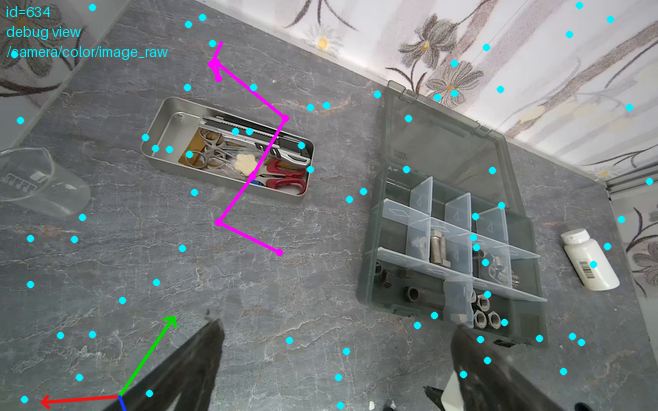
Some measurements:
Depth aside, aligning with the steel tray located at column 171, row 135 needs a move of 8.4 in to the left and 1.1 in up.
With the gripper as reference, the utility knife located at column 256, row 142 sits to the left.
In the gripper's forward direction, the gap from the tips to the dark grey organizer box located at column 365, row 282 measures 6.1 in.
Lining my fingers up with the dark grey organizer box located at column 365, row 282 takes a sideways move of 1.5 in to the right.
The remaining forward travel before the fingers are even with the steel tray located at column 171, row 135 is 9.5 in.
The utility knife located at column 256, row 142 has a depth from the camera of 12.3 in.
